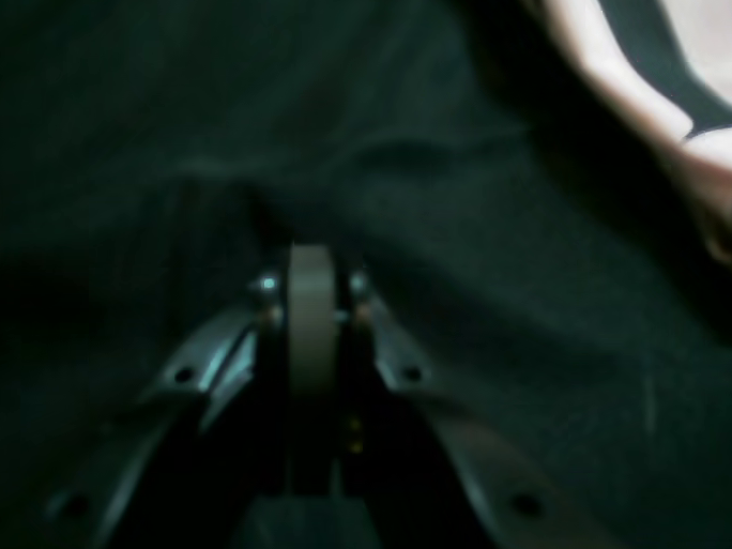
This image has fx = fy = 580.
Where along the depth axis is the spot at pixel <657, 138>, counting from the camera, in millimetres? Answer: 163 mm
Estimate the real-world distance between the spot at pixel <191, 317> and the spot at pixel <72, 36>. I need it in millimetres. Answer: 105 mm
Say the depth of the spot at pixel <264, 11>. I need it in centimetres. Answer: 19.3 cm
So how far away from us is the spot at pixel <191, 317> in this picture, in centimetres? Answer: 14.8 cm
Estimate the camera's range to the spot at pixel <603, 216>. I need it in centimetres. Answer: 17.2 cm
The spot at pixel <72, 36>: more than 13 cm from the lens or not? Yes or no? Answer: Yes
